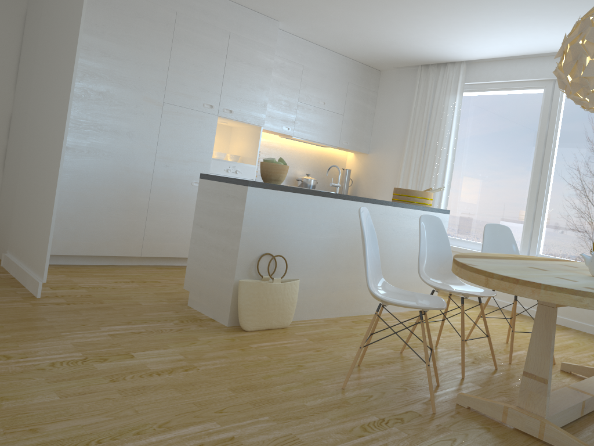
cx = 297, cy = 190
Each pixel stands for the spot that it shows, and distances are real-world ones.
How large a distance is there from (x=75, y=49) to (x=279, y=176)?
5.14 ft

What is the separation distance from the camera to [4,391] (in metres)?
2.00

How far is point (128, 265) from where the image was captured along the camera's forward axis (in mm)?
4809

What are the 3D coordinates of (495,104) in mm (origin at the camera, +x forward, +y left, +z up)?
(5864, -2269, 978)

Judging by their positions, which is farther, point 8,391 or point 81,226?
point 81,226

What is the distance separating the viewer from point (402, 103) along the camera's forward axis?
6731mm

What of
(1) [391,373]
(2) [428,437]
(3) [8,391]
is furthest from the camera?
(1) [391,373]

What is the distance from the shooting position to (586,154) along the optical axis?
510 cm

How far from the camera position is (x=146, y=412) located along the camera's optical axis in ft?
6.53

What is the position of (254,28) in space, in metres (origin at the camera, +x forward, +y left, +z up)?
(5.37, 0.44, 1.69)

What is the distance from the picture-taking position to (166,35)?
15.5ft

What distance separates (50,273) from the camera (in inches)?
158

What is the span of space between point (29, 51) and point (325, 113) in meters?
3.38

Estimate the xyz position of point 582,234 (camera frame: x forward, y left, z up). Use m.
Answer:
(5.05, -2.80, -0.43)

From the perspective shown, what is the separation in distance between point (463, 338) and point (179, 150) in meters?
3.11

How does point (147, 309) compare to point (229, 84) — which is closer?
point (147, 309)

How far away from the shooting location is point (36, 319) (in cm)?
289

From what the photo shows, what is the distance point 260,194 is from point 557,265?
1.83m

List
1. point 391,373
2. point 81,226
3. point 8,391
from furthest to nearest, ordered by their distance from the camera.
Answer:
1. point 81,226
2. point 391,373
3. point 8,391

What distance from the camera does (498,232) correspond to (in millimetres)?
3952

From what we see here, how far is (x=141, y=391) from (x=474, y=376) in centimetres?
193

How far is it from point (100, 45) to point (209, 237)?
2.03 metres

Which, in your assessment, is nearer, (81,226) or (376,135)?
(81,226)
